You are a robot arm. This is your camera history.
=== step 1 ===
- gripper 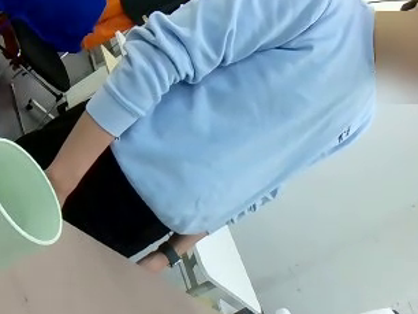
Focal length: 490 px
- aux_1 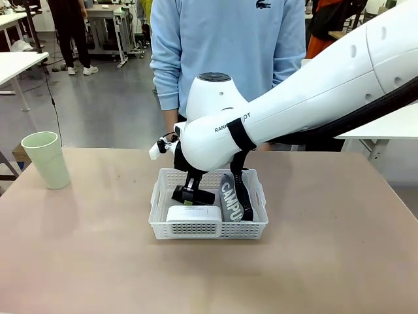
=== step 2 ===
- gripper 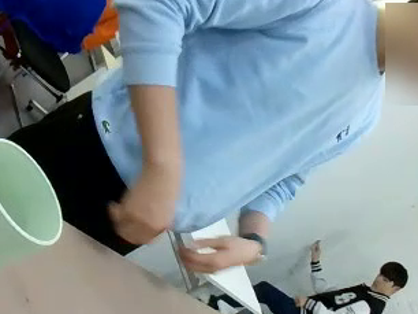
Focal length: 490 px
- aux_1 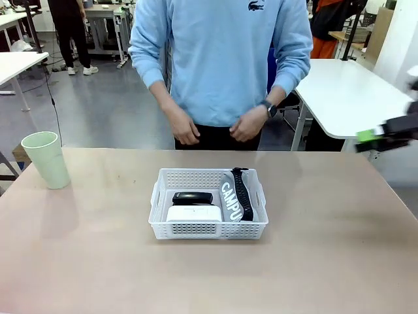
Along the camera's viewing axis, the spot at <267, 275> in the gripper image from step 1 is 4.11 m out.
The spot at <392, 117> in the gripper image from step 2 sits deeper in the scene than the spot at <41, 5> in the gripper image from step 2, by 0.89 m.
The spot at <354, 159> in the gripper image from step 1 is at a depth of 3.53 m.
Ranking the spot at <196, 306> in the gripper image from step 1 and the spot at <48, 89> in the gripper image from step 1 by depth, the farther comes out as the spot at <48, 89> in the gripper image from step 1.
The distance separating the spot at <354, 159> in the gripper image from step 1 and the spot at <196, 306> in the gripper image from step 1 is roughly 2.71 m.
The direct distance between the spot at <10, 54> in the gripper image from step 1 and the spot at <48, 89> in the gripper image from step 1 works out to 0.74 m.
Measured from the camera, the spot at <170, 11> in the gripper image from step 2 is 0.69 m away.
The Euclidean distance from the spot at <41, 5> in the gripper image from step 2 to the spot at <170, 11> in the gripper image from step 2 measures 1.92 m.
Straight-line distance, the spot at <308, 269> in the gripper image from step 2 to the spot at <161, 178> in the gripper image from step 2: 3.40 m.
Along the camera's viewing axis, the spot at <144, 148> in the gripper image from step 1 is 0.85 m out.
